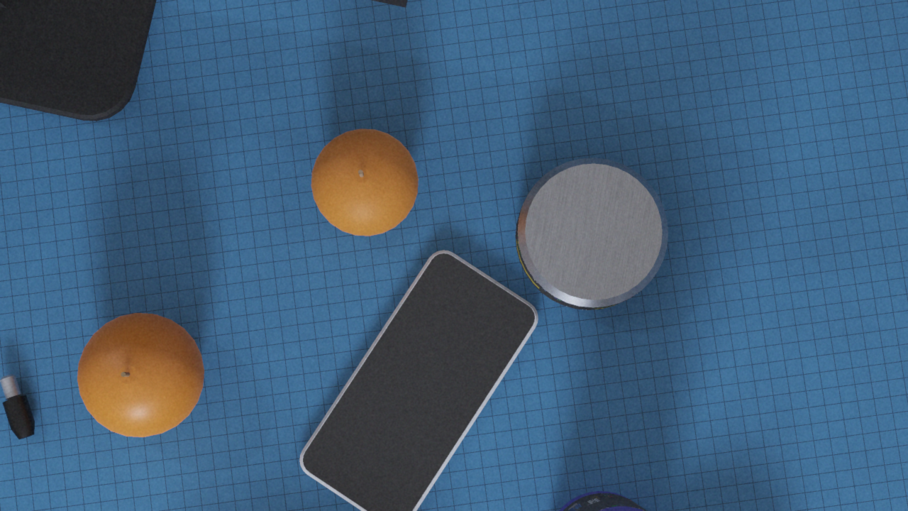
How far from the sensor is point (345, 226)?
760 mm

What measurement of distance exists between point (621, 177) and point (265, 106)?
214 mm

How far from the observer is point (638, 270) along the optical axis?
0.762 metres

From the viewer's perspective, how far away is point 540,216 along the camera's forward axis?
2.508 ft

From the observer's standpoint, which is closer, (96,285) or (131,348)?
(131,348)

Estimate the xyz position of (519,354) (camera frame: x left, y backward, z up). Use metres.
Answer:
(-0.038, -0.792, -0.058)

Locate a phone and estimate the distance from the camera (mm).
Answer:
(419, 387), 782 mm

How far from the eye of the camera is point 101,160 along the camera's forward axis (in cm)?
80.3

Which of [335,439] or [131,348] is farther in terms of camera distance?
[335,439]

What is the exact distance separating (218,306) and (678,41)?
12.36 inches

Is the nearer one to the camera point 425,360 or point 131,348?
point 131,348

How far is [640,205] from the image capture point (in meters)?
0.765

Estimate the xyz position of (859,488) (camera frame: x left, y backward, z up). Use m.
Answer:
(-0.234, -0.785, -0.134)

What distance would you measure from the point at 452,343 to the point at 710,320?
151 mm

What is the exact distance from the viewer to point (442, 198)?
801 mm

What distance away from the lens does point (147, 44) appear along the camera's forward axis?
80.9 cm

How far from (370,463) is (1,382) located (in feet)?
0.713

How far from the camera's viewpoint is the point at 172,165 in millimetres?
802
